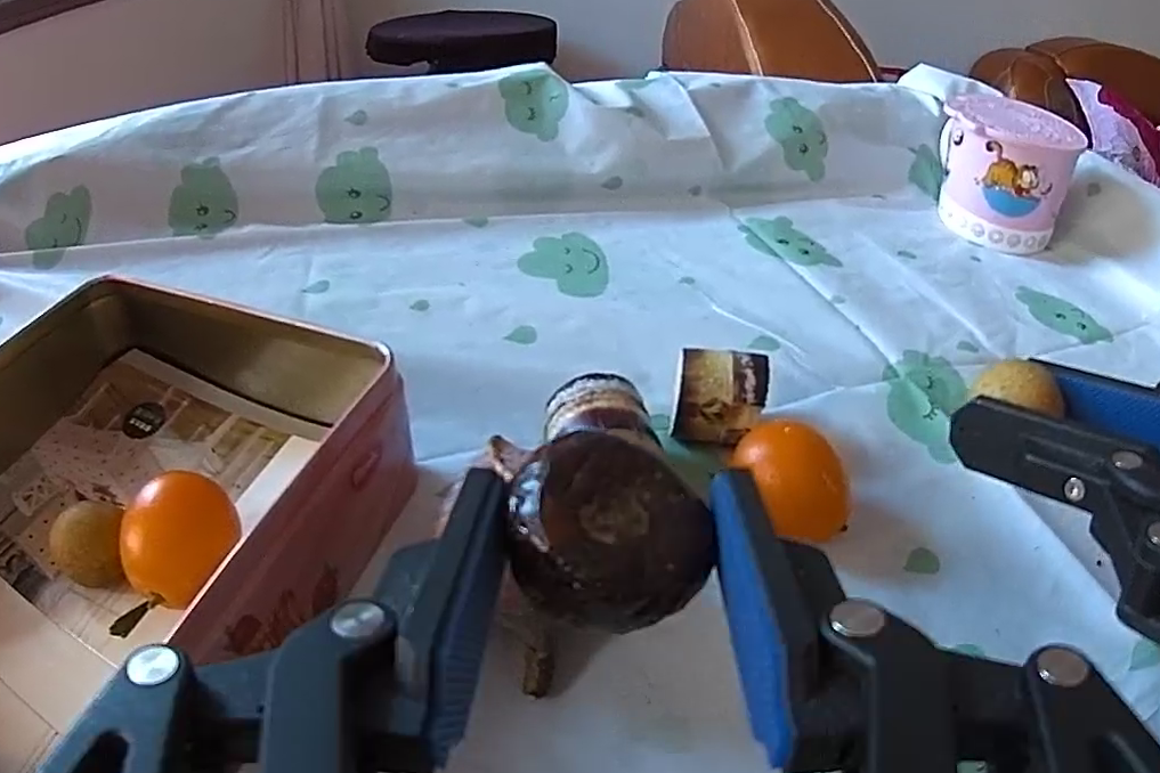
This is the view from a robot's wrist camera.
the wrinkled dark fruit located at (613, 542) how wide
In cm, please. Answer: 3.4
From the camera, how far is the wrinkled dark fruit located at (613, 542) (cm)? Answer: 10.4
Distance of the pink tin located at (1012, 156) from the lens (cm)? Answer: 37.3
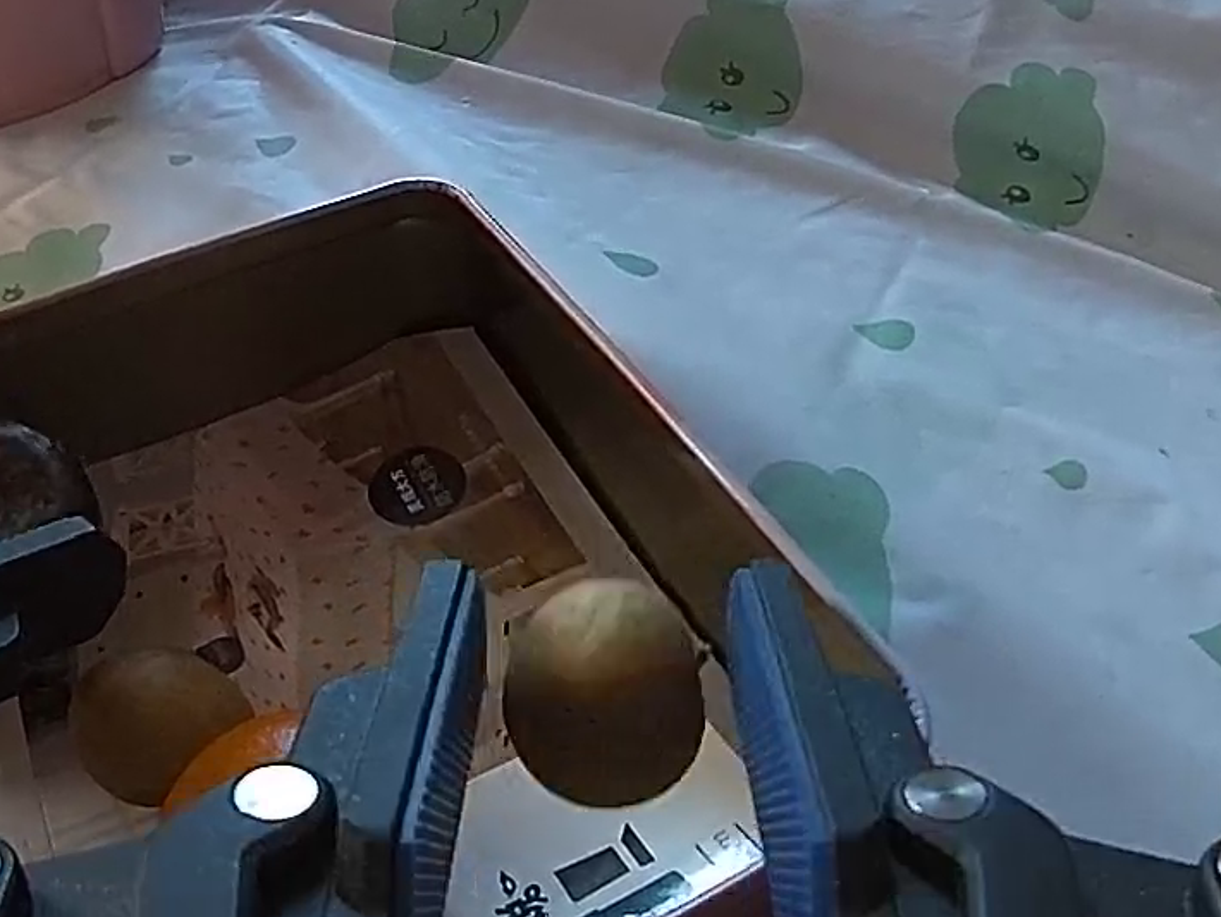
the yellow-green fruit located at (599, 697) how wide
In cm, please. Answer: 2.1
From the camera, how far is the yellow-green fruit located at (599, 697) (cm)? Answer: 10.2
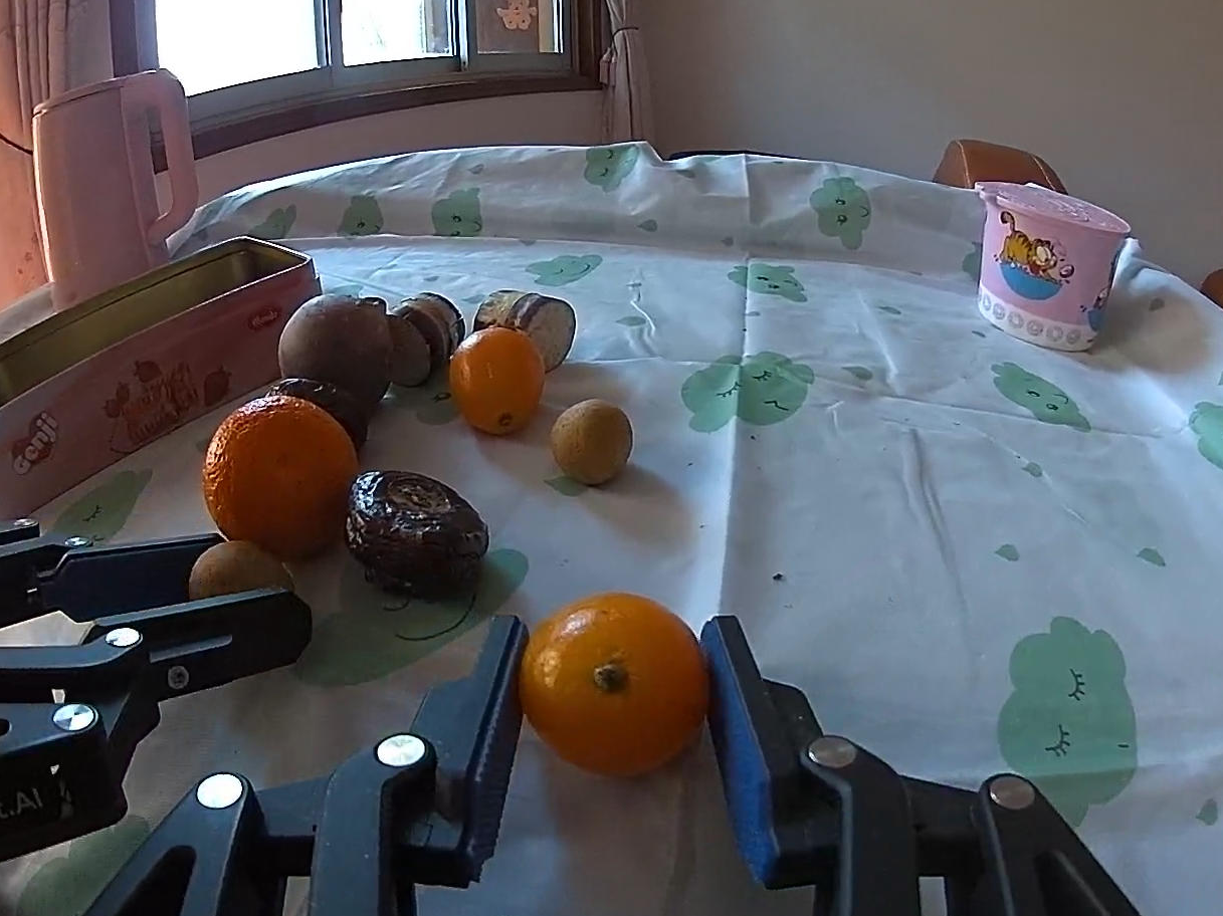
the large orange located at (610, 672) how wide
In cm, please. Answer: 3.2
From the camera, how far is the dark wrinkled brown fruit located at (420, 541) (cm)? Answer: 13.6
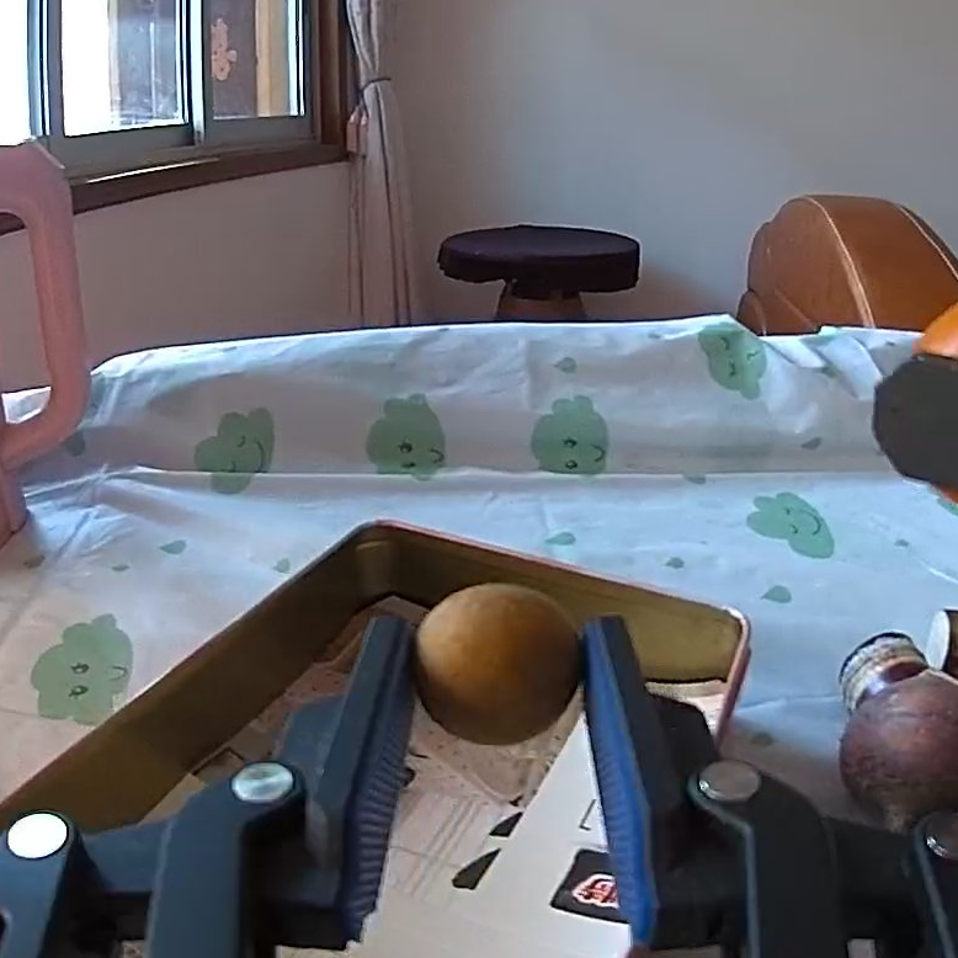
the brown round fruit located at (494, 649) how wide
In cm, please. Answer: 2.5
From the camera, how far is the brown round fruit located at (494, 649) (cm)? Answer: 10.8
